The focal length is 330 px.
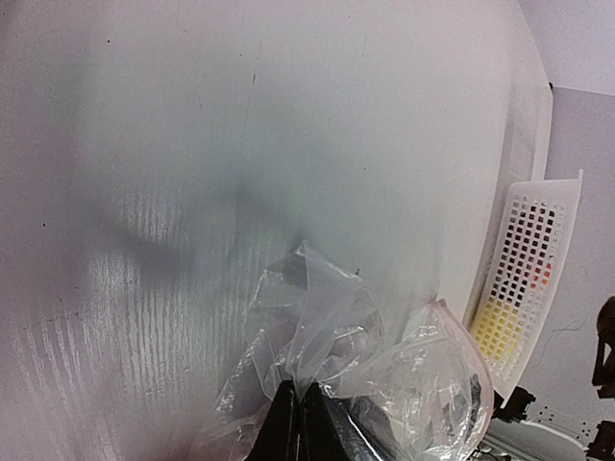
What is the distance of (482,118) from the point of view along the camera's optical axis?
0.922 ft

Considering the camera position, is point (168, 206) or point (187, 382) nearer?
point (168, 206)

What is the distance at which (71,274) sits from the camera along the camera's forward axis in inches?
3.55

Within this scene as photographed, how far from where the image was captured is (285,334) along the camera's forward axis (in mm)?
158

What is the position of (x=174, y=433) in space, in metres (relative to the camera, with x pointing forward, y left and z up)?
(0.132, 0.062, -0.104)

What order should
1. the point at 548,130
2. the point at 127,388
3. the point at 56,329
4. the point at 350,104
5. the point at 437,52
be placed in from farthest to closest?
the point at 548,130 > the point at 437,52 > the point at 350,104 > the point at 127,388 > the point at 56,329

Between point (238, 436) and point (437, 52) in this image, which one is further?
point (437, 52)

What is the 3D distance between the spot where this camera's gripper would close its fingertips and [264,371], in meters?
0.07

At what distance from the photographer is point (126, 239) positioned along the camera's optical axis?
101 mm

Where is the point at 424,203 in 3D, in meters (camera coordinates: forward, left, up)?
(0.229, -0.093, 0.016)

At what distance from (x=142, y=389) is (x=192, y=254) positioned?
0.06 m

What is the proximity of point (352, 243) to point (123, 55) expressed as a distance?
145 millimetres

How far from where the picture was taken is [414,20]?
0.17 m

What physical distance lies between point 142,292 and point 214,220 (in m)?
0.04

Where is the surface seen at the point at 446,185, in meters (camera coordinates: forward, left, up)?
(0.249, -0.121, 0.032)

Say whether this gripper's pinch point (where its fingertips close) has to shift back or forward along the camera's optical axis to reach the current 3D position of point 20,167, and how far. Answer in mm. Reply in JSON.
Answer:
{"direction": "back", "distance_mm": 20}

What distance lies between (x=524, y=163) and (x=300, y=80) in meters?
0.51

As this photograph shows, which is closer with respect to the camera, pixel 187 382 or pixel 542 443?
pixel 187 382

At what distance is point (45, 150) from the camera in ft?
0.25

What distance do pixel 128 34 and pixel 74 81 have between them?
2.3 centimetres

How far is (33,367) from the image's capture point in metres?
0.08

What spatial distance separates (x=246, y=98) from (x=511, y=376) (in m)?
0.46

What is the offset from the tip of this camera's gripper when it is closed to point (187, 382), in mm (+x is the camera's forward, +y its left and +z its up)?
(38, 50, -19)

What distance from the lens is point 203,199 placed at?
0.12m

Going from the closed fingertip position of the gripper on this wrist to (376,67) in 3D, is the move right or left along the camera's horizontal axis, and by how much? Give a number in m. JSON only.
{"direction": "right", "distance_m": 0.043}

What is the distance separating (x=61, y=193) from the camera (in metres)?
0.08

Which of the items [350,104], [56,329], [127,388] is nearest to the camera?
[56,329]
